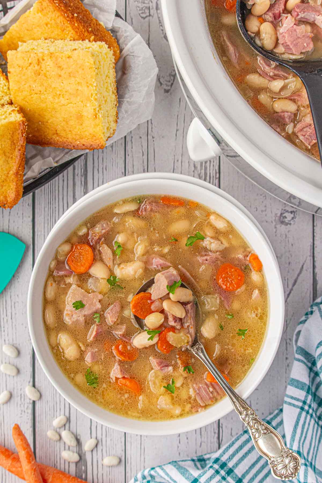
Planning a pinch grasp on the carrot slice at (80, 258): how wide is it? 2.1 cm
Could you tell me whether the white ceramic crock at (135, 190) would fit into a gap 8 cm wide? No
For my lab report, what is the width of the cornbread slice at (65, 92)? 7.0 cm
